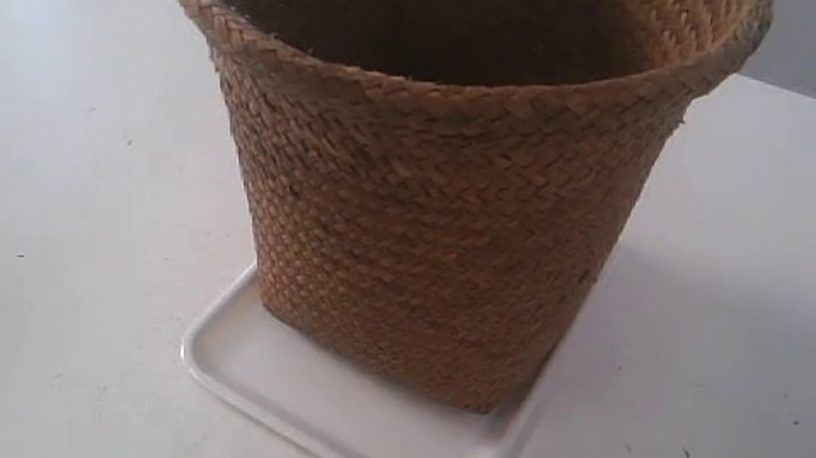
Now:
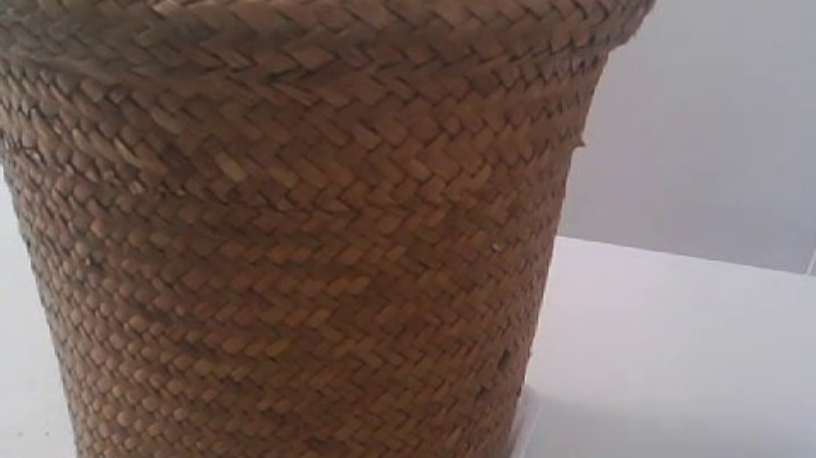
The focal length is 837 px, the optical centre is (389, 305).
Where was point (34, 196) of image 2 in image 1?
[252, 135]
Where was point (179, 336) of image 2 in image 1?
[348, 248]
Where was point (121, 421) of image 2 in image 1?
[299, 280]
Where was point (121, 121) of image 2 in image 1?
[328, 128]
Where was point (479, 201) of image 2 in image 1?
[581, 194]
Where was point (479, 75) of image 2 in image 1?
[595, 131]
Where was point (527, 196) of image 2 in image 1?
[622, 182]
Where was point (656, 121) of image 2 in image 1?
out of view
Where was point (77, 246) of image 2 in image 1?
[281, 177]
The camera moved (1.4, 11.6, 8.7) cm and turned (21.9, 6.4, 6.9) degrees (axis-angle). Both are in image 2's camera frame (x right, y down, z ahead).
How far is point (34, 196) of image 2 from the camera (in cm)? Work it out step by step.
In image 1: (252, 135)
Lens distortion: small
Without the rotation = (252, 135) rotated by (-21.9, -6.4, -6.9) degrees = (152, 482)
Disparity in y = 482 - 196 = 286 px
Pixels from centre = 482 - 305 = 177 px
Depth = (focal length * move down - pixels from centre * move ahead) / disparity = (837 * 11.6 - 177 * 8.7) / 286 = (9709.2 - 1539.9) / 286 = 8169.3 / 286 = 28.6 cm
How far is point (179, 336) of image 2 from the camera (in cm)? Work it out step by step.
In image 1: (348, 248)
Lens distortion: small
Without the rotation = (348, 248) rotated by (-21.9, -6.4, -6.9) degrees = (261, 590)
Disparity in y = 590 - 336 = 254 px
Pixels from centre = 590 - 305 = 285 px
Depth = (focal length * move down - pixels from centre * move ahead) / disparity = (837 * 11.6 - 285 * 8.7) / 254 = (9709.2 - 2479.5) / 254 = 7229.7 / 254 = 28.5 cm
